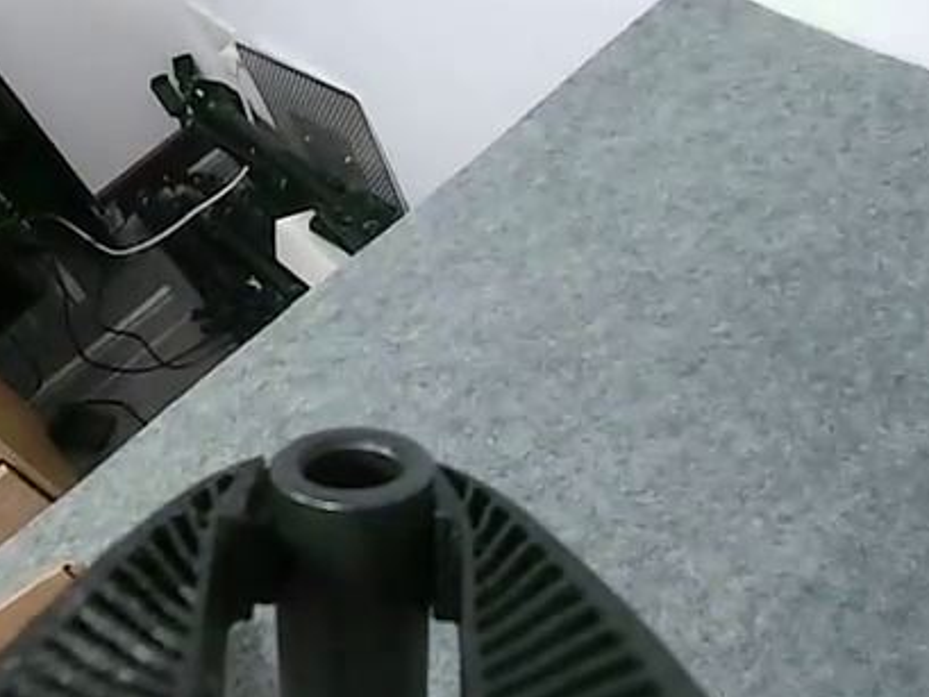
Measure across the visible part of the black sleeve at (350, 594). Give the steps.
Real span ≈ 1.9 cm
Endpoints: (276, 591), (435, 598)
Span in the image = √((435 - 276)² + (598 - 591)²) = 159 px
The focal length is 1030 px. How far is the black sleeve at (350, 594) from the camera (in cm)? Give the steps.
Depth = focal length · real span / span in the image = 1030 · 1.9 / 159 = 12.3 cm
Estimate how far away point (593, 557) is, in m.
0.411
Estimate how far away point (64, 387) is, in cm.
154.1
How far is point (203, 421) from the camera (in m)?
0.531
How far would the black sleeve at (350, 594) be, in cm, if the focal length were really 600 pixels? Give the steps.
Depth = focal length · real span / span in the image = 600 · 1.9 / 159 = 7.2 cm
